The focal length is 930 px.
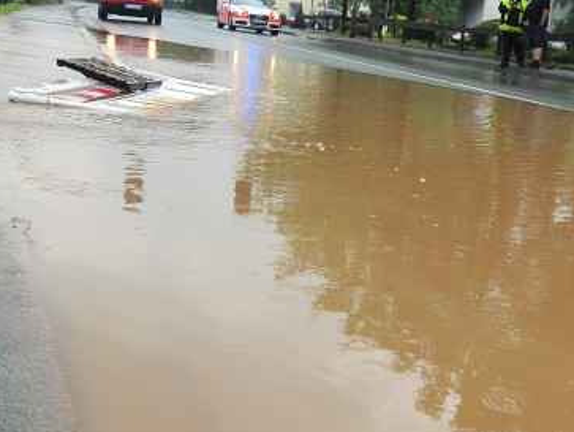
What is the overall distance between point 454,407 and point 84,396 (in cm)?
99

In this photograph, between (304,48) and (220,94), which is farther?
(304,48)

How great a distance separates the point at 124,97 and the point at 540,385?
6.95 meters

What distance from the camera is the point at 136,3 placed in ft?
107

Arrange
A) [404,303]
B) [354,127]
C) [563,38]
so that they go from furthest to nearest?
[563,38], [354,127], [404,303]

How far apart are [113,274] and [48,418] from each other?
125 centimetres

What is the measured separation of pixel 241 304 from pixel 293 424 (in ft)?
3.17

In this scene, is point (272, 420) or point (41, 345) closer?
point (272, 420)

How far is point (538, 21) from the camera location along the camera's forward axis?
2190 cm

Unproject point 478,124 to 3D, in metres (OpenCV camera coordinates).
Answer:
(1.96, -0.94, 9.40)

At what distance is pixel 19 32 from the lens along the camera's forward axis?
1819cm

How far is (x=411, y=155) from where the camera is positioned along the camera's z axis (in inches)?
273

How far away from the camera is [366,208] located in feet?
16.4

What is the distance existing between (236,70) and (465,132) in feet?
21.2

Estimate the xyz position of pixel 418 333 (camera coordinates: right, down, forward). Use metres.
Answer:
(0.44, 0.39, 3.14)

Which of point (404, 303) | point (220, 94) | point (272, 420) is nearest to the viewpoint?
point (272, 420)

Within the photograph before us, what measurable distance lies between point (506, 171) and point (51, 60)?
7784 millimetres

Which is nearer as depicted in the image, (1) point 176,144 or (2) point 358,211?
(2) point 358,211

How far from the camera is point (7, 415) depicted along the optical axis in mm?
2409

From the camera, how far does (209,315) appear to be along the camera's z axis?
320cm

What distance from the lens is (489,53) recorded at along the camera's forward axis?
29998mm

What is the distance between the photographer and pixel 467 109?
10763mm

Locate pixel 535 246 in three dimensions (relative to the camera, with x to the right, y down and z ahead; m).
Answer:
(1.20, 0.15, 4.42)
